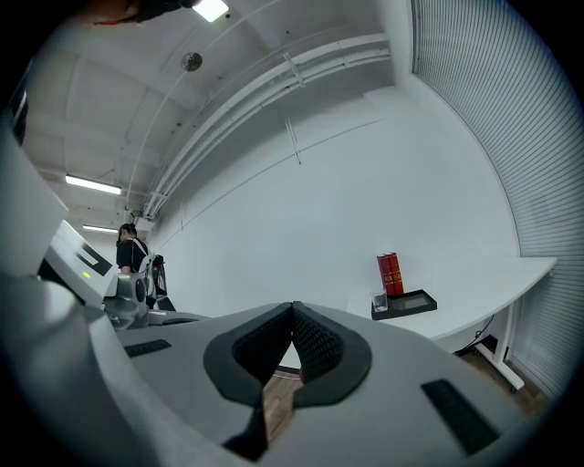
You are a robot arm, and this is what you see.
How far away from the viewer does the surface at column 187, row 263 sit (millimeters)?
Around 1965 mm.
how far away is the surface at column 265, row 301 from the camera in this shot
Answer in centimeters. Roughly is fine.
121 cm.
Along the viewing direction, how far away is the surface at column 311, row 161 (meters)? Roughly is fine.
It's roughly 1.15 m from the lens.
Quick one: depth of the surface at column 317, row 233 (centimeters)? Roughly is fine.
Its depth is about 107 cm.
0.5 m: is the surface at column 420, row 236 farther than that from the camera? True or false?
true
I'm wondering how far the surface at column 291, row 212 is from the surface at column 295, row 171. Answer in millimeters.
They're about 407 mm apart.
